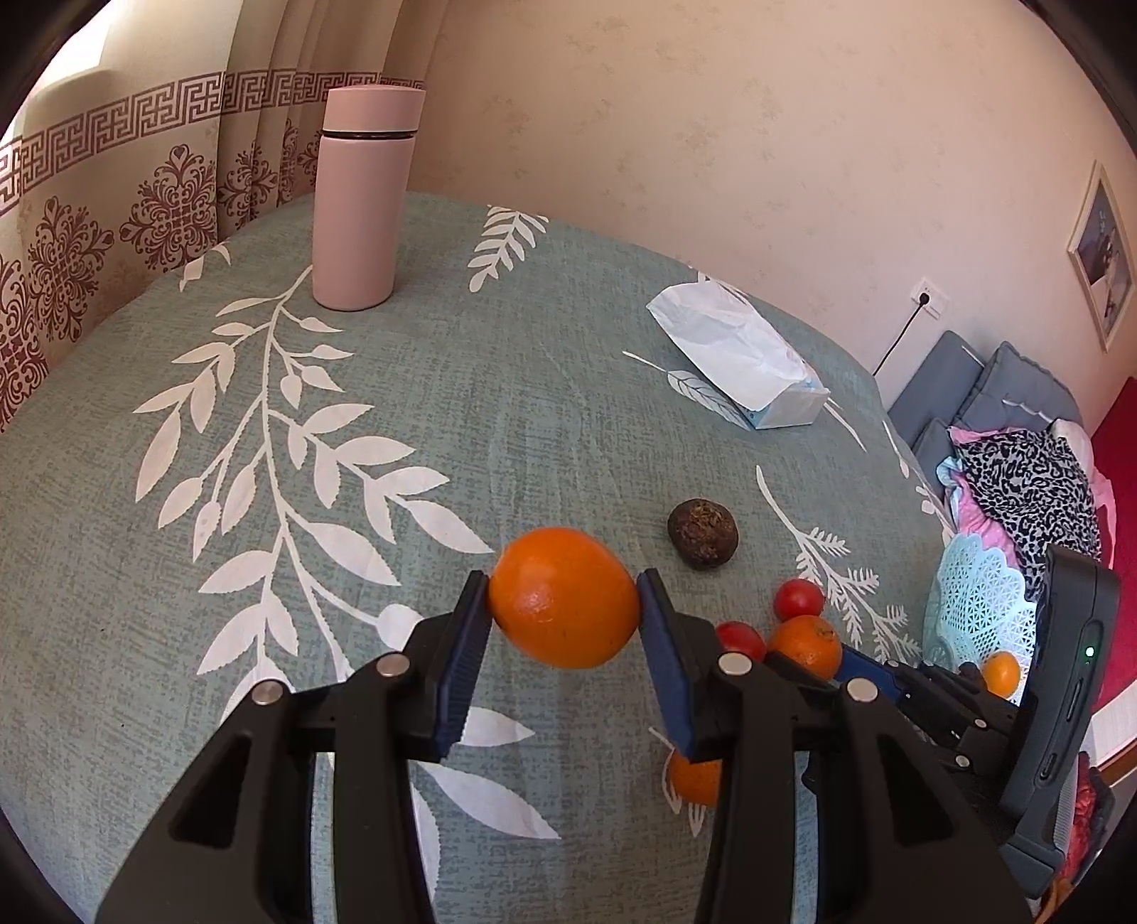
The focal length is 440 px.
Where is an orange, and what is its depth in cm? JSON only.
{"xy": [562, 598], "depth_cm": 10.5}
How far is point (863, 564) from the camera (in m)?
0.261
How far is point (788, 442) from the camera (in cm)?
32.0
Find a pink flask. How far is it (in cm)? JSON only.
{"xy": [369, 123], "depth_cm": 17.7}
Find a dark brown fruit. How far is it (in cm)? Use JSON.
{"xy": [701, 527], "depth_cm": 20.9}
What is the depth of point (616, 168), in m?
0.815
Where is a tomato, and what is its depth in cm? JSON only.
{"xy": [799, 598], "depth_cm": 19.6}
